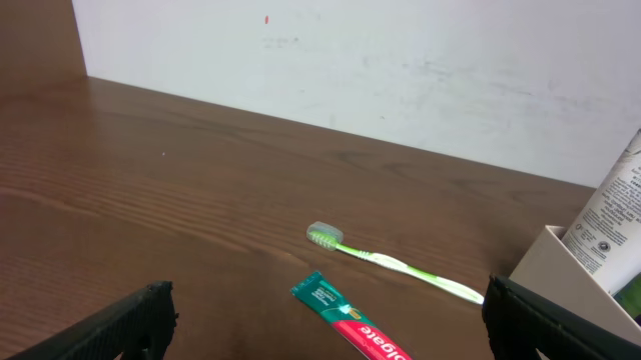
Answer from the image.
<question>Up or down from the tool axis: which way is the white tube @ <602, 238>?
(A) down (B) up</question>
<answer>A</answer>
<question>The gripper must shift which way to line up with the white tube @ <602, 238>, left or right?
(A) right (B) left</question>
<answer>A</answer>
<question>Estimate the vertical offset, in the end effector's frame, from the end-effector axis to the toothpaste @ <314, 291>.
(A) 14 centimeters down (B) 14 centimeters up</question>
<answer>A</answer>
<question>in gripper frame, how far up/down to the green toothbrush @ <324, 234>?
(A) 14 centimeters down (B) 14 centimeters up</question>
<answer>A</answer>
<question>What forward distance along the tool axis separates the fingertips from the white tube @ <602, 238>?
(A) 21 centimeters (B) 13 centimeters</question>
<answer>B</answer>
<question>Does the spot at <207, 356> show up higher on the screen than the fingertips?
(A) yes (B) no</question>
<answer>B</answer>
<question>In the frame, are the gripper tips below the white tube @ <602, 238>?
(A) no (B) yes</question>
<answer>B</answer>
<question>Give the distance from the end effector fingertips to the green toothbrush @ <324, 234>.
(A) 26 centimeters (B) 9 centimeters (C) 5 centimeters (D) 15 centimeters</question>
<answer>A</answer>
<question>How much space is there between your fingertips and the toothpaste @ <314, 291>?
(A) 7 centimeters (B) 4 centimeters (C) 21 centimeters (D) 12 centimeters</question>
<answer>C</answer>
